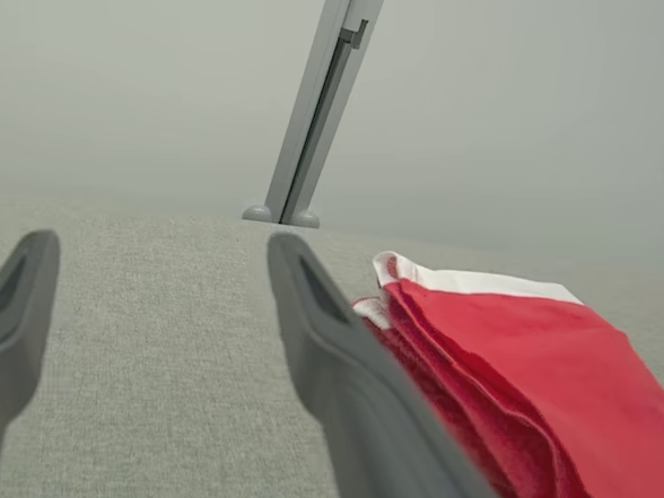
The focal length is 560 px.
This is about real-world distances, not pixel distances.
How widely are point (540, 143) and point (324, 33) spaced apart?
1.182 ft

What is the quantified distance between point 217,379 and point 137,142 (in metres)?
0.475

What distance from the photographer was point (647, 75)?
84.6 centimetres

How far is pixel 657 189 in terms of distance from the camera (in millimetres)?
968

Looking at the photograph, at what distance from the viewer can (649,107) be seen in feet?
2.878

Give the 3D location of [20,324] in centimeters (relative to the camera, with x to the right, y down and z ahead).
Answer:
(-4.4, 1.1, 7.2)

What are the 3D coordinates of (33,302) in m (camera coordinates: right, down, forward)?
(-0.045, 0.009, 0.078)

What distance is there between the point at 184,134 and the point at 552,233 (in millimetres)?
592

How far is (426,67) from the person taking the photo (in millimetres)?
736

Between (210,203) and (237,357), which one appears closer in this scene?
(237,357)

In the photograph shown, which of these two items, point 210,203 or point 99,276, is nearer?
point 99,276

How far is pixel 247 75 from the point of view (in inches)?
26.12

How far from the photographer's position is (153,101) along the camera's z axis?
641mm

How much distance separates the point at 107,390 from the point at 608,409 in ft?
0.771

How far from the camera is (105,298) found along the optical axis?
0.295m

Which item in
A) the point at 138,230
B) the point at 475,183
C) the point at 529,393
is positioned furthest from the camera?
the point at 475,183

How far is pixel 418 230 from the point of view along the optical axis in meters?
0.874

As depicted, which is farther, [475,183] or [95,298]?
[475,183]

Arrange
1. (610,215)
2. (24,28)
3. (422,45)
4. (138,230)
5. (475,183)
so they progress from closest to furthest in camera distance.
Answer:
1. (138,230)
2. (24,28)
3. (422,45)
4. (475,183)
5. (610,215)

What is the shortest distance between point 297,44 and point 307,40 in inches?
0.51

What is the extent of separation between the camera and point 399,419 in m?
0.073

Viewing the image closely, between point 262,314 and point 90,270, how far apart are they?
0.353 ft

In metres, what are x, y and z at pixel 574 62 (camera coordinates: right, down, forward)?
(0.306, -0.244, 0.799)
